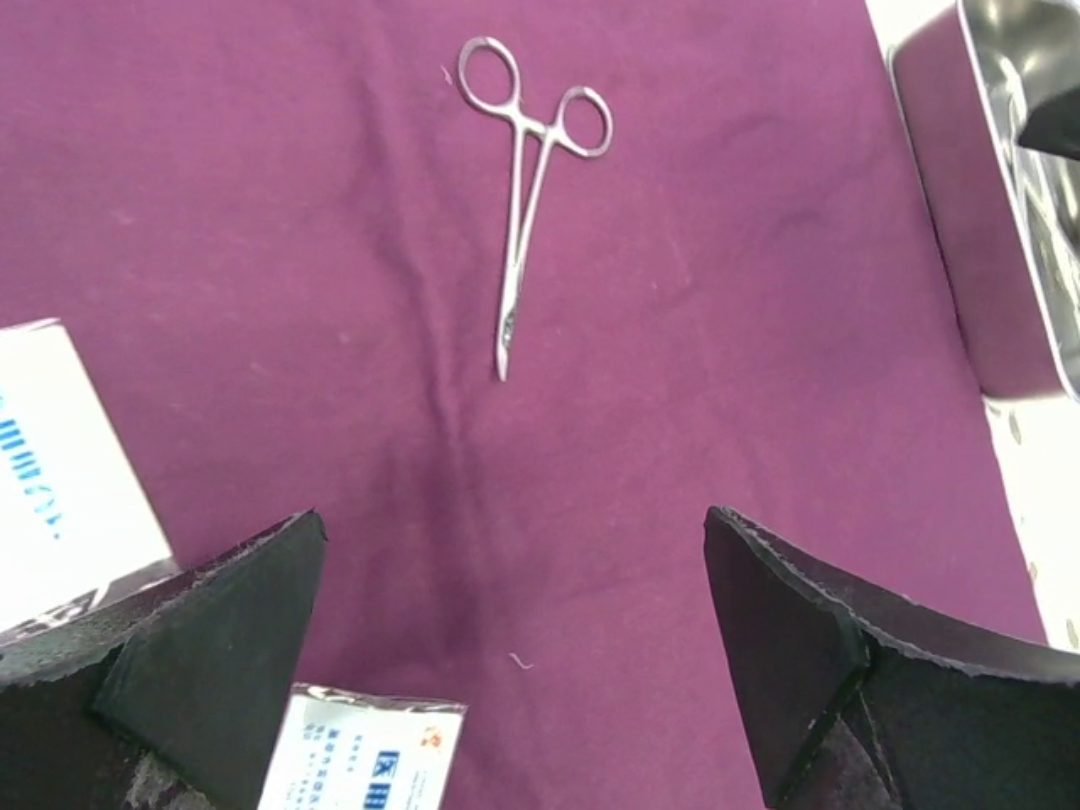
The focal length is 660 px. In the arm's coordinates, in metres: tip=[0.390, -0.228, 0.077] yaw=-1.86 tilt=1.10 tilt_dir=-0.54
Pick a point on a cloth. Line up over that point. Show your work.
Cloth: at (253, 193)
Spot straight below the gripper: (433, 524)
Gap right in the image ≈ -0.059 m
Gap up in the image ≈ 0.094 m
Image right, in the arm's axes = (cos(yaw), sin(yaw)) = (cos(-1.86), sin(-1.86)) = (-0.285, -0.958)
Image up, in the arm's axes = (-sin(yaw), cos(yaw)) = (0.958, -0.285)
Move = gap right · image right + gap up · image up = -0.059 · (-0.285, -0.958) + 0.094 · (0.958, -0.285) = (0.107, 0.030) m
Goal = tip + move = (0.390, -0.228) + (0.107, 0.030) = (0.497, -0.198) m
Distance to move = √(0.107² + 0.030²) = 0.111 m
Lined up before moving (within 0.02 m)? 0.111 ≥ 0.02, so no
